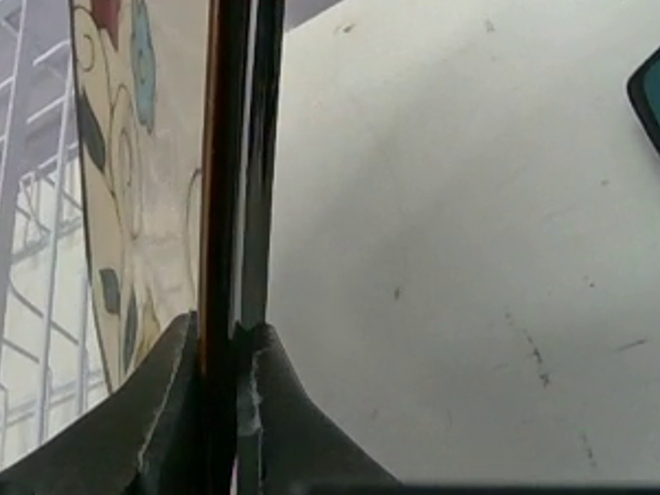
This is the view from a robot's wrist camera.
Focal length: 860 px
point (608,202) depth value: 13 inches
point (187,463) range from camera: 4 inches
point (626,296) range from camera: 12 inches
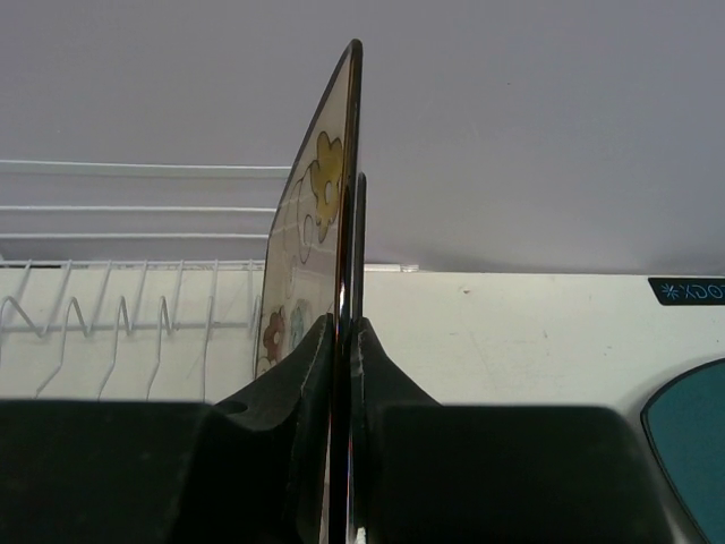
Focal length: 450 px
point (684,95) depth value: 12 inches
point (365,387) range from camera: 3 inches
point (39,25) range from camera: 9 inches
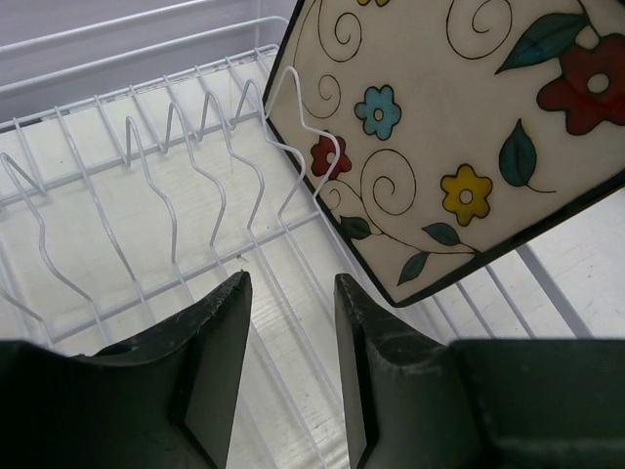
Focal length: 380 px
point (460,299) depth value: 13 inches
point (510,241) range from camera: 8 inches
point (522,228) range from camera: 8 inches
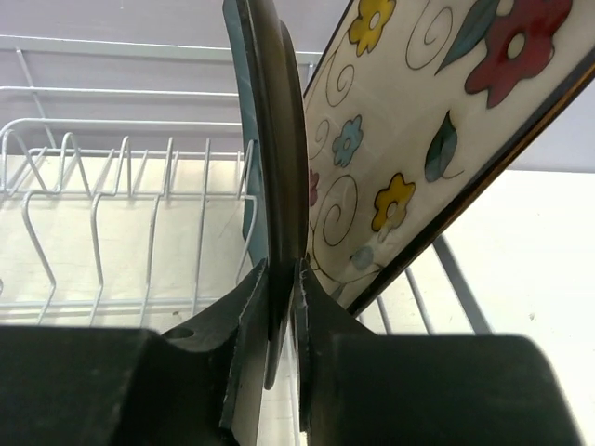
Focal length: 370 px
point (272,148) depth value: 5 inches
point (152,322) range from camera: 9 inches
point (208,246) range from camera: 11 inches
